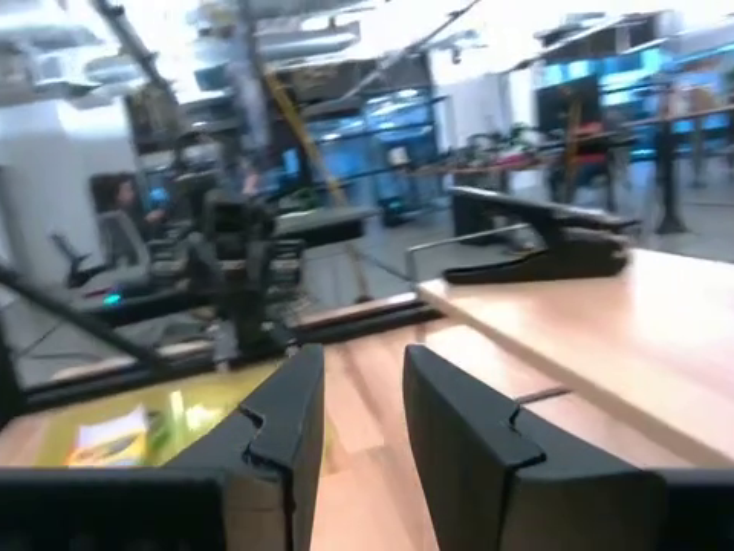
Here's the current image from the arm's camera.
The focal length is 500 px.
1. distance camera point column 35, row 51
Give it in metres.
about 4.03 m
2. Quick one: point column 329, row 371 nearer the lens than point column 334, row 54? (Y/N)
Y
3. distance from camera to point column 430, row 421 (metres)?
about 0.09 m
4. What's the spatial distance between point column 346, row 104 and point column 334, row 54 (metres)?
about 0.47 m
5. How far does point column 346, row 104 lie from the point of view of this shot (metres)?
about 4.73 m
